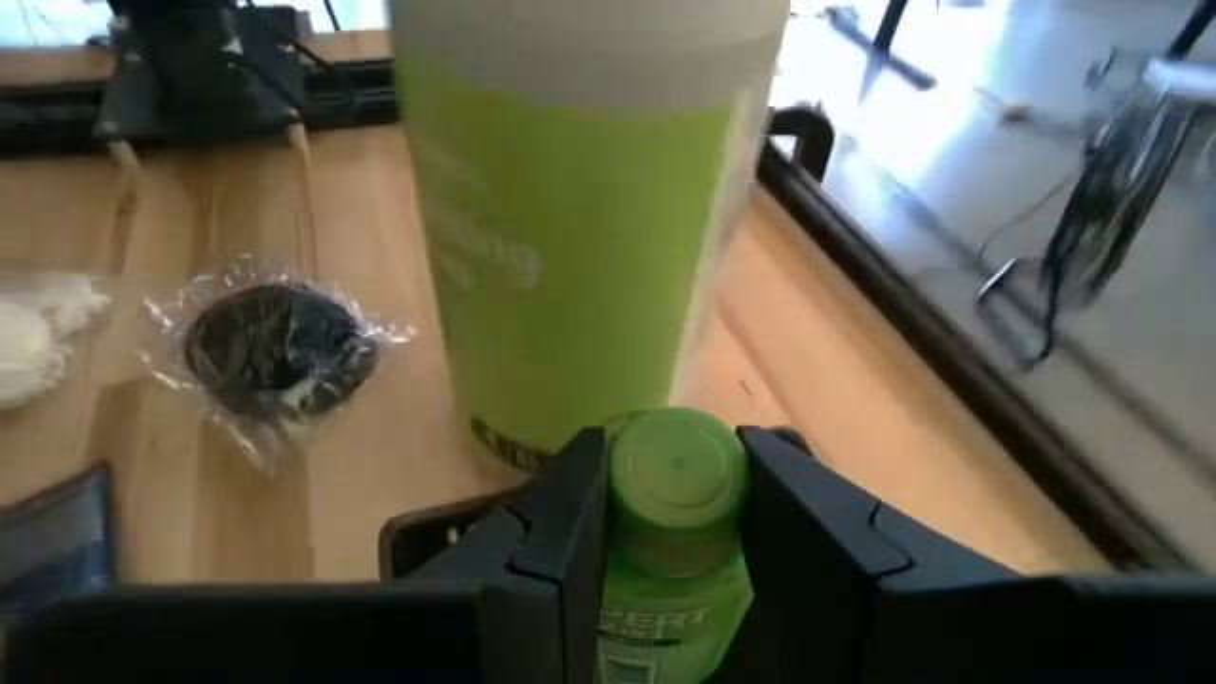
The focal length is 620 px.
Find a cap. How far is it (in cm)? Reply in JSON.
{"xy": [677, 458], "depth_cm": 9.3}
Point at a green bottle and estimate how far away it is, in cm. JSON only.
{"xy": [677, 588], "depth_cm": 9.7}
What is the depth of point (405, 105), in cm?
16.1
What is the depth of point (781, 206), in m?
0.442
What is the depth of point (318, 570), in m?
0.238
